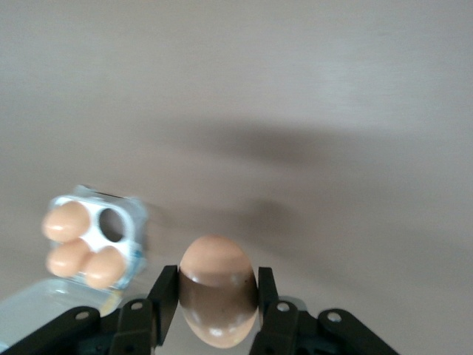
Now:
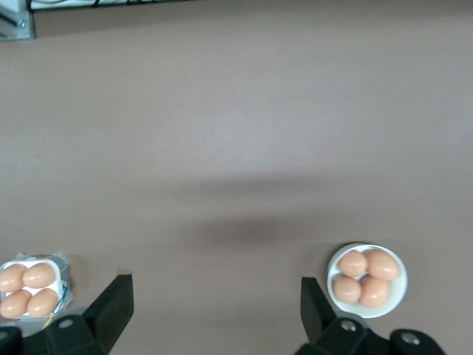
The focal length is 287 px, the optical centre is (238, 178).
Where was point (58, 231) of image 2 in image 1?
[136, 163]
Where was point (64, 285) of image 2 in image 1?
[137, 251]
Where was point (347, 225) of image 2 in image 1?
out of view
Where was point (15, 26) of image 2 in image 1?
out of view
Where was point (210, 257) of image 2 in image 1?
[377, 263]
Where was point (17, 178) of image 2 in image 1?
[87, 68]
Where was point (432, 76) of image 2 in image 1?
out of view
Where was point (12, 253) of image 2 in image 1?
[69, 181]
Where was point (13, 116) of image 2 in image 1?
out of view
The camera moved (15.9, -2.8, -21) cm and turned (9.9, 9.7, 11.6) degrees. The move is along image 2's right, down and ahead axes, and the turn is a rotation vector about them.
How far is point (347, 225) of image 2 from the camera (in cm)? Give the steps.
In image 1: out of view, so can't triangulate
Depth by eye ≈ 48.5 cm
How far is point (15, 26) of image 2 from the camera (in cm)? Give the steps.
In image 1: out of view, so can't triangulate
Depth by eye ≈ 47.3 cm
